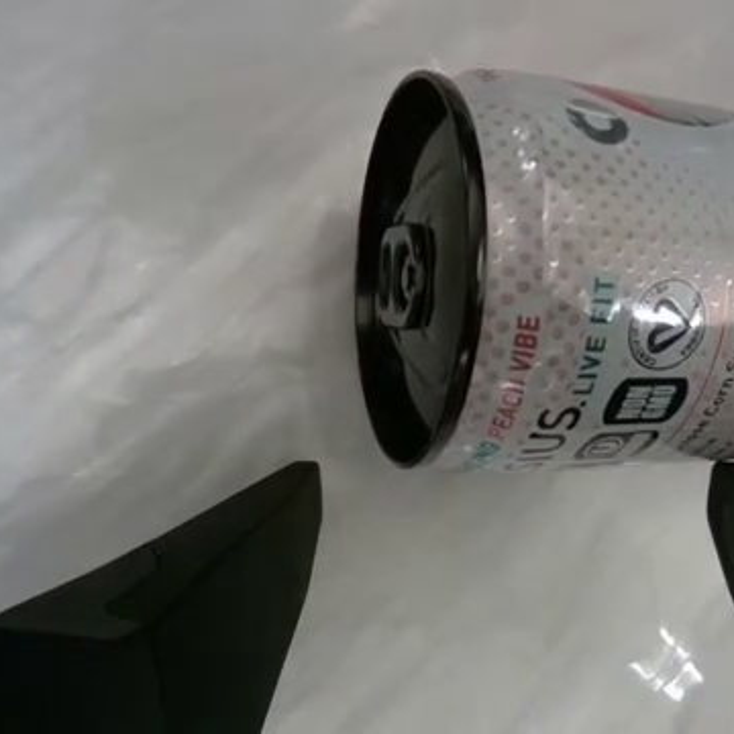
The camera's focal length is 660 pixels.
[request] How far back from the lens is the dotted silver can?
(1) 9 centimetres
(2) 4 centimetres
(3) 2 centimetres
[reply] 1
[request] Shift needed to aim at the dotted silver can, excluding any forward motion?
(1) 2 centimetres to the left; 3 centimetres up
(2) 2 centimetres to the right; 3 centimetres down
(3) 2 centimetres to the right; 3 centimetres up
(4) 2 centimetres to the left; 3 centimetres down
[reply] 3
